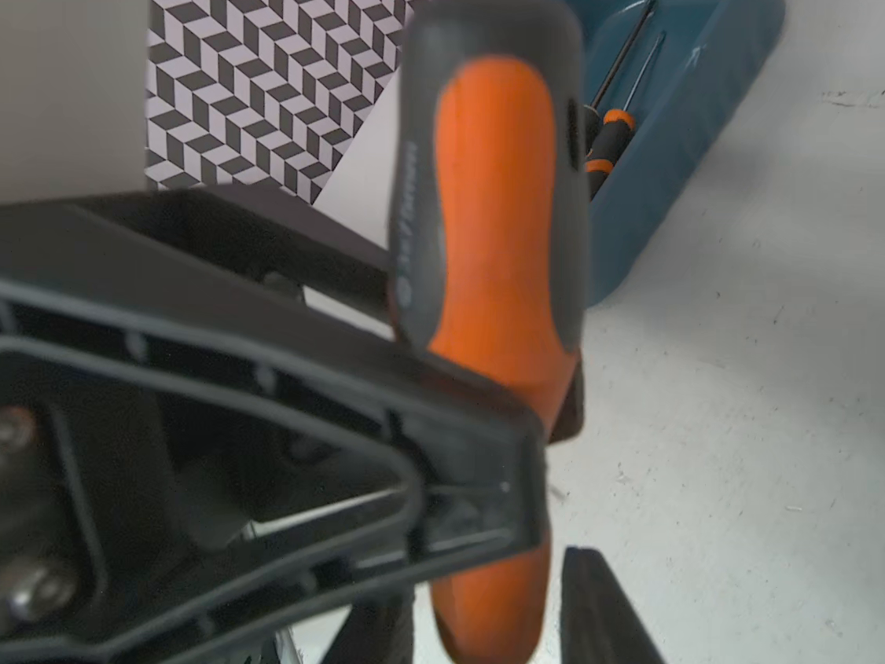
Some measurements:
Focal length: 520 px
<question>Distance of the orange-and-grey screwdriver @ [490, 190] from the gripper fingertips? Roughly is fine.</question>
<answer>69 mm</answer>
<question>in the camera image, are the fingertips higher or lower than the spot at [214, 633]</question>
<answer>higher</answer>
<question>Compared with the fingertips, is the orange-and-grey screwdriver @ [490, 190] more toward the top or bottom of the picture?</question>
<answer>top</answer>
